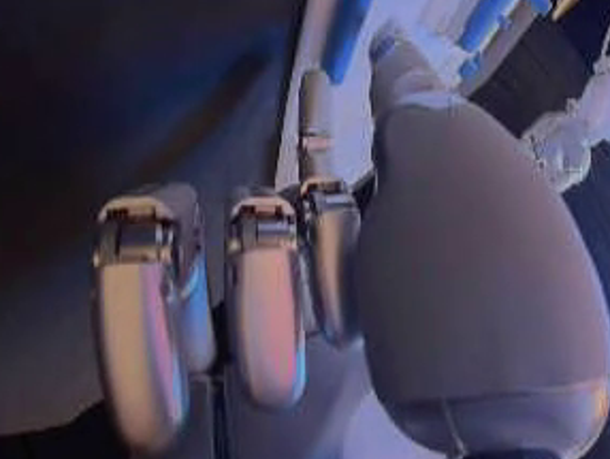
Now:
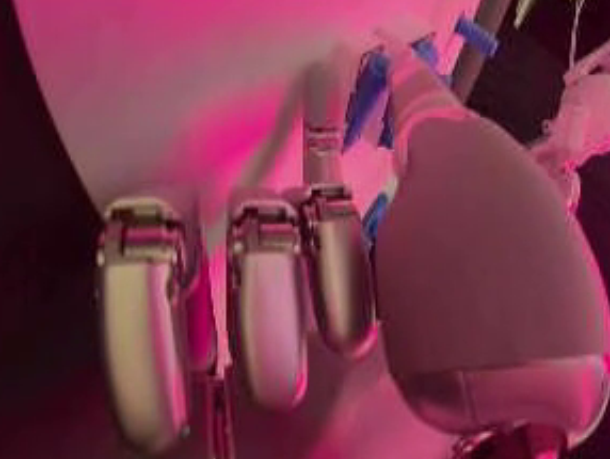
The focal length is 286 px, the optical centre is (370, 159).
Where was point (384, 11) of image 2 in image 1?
out of view
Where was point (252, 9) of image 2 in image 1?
out of view
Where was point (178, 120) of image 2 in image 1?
out of view
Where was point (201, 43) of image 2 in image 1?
out of view
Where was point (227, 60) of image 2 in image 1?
out of view
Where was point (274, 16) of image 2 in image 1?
out of view
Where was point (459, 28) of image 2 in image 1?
out of view
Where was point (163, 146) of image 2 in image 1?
out of view
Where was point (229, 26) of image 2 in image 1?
out of view
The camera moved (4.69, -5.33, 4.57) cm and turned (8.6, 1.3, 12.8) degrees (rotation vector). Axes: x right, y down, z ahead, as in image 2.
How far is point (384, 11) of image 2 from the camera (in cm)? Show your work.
Match in image 1: out of view, so can't triangulate
Depth ≈ 14.7 cm
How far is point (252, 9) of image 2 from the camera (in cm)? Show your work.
Match in image 1: out of view, so can't triangulate
Depth ≈ 8.2 cm
